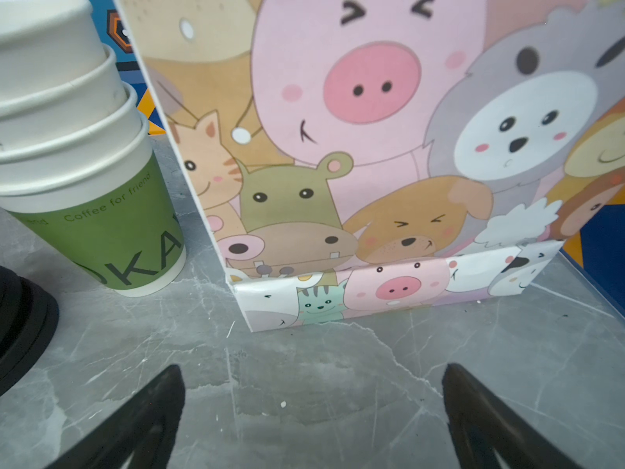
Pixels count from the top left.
The actual distance between the spot at (558,92) and the spot at (368,417) is close to 0.167 m.
Judging by eye, the cartoon-animal paper bag at (393,162) is 0.096 m from the camera.
The spot at (141,166) lies at roughly 0.143 m from the camera.
Taking the spot at (558,92) as the reference, the spot at (368,417) is farther away by 0.071 m.
When the spot at (65,132) and the spot at (175,99) are compared by distance to the camera, the closer is the spot at (175,99).
Measured from the camera, the closer of the spot at (361,346) and the spot at (315,185) is the spot at (315,185).
The Euclidean distance from the cartoon-animal paper bag at (393,162) to the spot at (141,166) measures 0.132 m.
